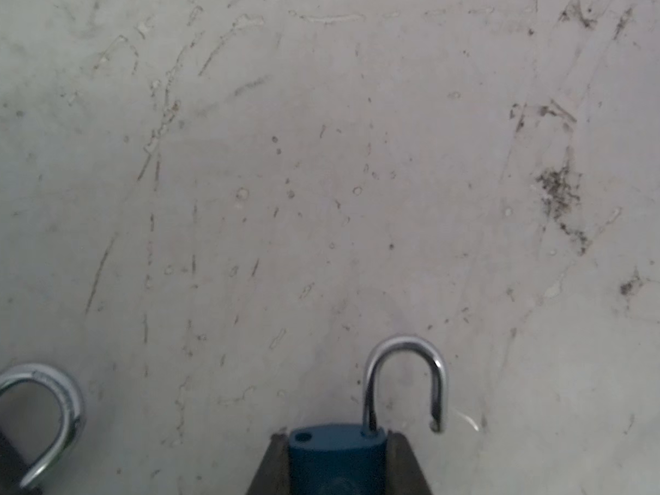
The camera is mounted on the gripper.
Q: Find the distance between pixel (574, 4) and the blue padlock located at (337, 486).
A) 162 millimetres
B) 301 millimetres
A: A
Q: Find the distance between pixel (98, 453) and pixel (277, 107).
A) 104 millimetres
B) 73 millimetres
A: A
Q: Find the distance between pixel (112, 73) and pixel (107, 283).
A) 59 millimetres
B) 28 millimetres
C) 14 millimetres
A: A
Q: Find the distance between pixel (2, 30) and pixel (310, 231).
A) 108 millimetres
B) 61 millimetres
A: A
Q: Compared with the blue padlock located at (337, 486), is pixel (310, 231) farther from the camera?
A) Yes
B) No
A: A
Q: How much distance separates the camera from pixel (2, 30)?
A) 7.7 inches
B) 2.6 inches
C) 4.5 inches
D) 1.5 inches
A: C
